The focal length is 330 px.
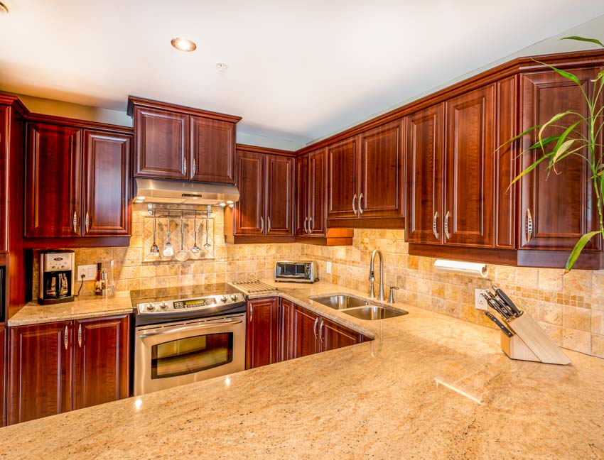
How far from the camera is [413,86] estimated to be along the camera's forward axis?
2.27 metres

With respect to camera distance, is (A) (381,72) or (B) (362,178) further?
(B) (362,178)

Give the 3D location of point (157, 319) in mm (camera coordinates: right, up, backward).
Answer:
(-1092, -679, -2477)

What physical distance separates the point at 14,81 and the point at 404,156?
274 centimetres

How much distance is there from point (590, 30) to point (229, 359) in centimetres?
310

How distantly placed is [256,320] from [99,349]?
119 cm

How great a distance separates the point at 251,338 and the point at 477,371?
195cm

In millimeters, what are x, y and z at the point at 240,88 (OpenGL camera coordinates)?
(-445, 1026, -2373)

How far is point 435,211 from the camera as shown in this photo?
1891 millimetres

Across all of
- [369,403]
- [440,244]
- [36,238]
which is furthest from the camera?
[36,238]

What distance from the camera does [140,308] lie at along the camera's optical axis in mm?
2434

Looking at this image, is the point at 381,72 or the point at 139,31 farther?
the point at 381,72

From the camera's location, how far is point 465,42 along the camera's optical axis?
1.73 metres

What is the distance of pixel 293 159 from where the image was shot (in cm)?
342

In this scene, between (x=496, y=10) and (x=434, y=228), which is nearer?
(x=496, y=10)

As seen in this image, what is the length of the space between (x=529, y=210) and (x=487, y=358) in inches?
27.9

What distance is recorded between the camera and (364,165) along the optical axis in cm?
249

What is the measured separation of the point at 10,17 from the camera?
5.18 feet

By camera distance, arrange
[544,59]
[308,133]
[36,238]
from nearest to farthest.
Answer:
[544,59] < [36,238] < [308,133]

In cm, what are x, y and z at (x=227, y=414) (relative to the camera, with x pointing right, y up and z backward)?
(-24, -59, -105)

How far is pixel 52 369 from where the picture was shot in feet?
7.16

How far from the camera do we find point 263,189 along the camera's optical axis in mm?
3275

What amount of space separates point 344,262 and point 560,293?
1803mm
